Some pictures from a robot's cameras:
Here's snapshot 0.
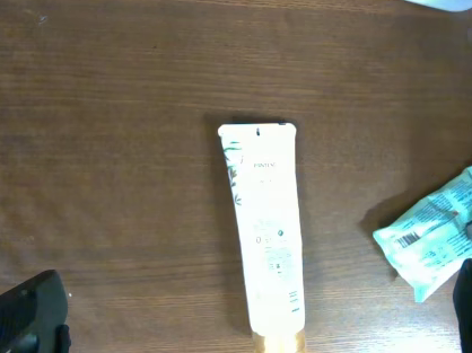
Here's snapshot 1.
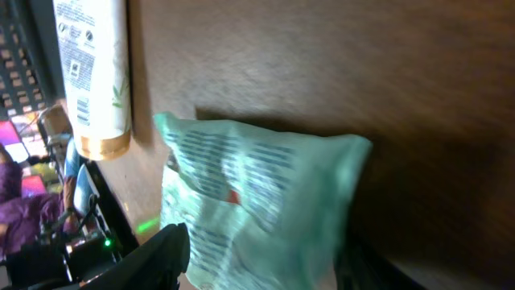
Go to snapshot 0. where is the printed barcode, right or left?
Right.
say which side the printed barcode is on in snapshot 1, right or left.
Left.
